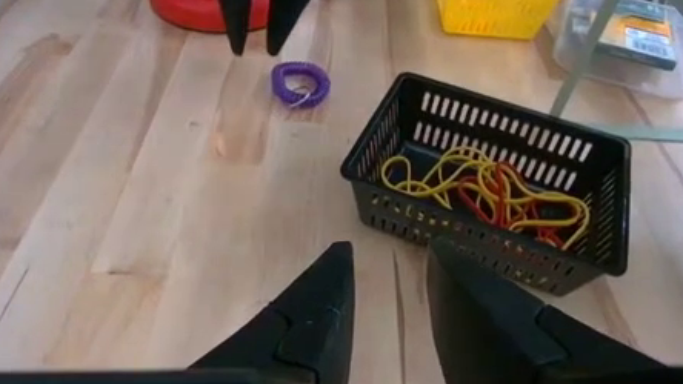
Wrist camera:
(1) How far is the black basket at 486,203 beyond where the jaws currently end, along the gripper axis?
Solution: about 0.212 m
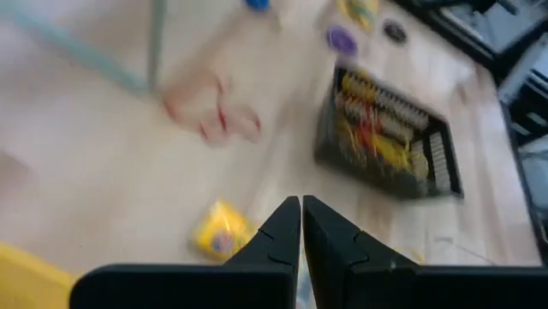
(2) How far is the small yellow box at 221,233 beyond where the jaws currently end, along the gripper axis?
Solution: about 0.067 m
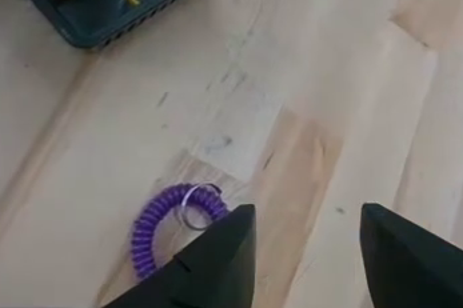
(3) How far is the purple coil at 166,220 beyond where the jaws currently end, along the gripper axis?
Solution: about 0.089 m
